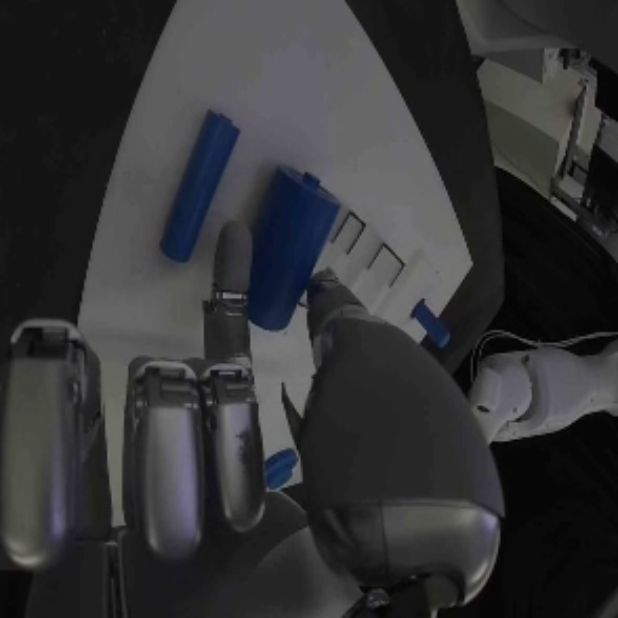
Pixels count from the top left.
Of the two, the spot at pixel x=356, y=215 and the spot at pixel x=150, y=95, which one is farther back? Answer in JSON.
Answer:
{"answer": "spot at pixel x=356, y=215"}
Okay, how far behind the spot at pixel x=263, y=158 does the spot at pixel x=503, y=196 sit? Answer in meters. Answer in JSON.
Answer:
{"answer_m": 1.120}
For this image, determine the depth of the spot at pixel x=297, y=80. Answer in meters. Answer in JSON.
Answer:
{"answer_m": 0.115}
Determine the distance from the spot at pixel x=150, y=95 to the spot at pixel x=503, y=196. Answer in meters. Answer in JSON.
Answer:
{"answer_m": 1.618}
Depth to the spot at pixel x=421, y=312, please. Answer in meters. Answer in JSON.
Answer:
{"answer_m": 0.290}
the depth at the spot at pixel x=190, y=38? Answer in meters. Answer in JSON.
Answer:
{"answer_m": 0.082}
